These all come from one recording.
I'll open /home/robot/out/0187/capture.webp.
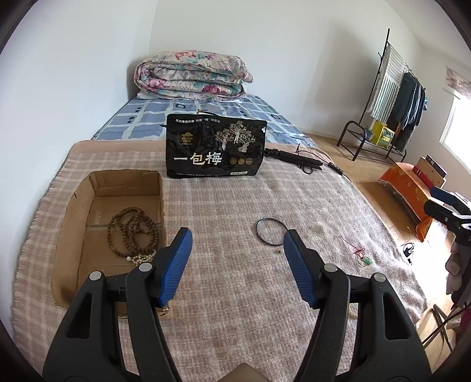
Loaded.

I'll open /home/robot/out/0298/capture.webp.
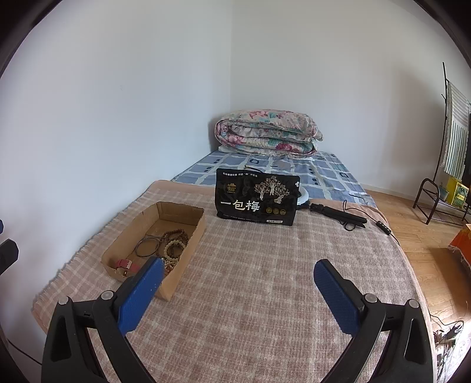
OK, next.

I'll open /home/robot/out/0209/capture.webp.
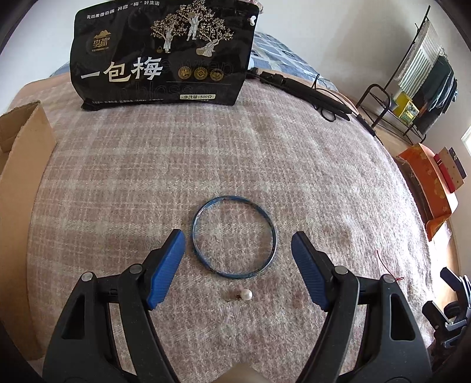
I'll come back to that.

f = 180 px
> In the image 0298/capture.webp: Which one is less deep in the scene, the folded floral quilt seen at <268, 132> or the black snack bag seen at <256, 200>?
The black snack bag.
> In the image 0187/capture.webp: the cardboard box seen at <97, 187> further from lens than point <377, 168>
No.
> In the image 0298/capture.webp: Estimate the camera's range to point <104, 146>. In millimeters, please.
Approx. 439 millimetres.
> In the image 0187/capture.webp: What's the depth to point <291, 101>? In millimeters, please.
Approx. 1674 millimetres.
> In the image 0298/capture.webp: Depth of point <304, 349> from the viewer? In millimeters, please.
Approx. 215 millimetres.
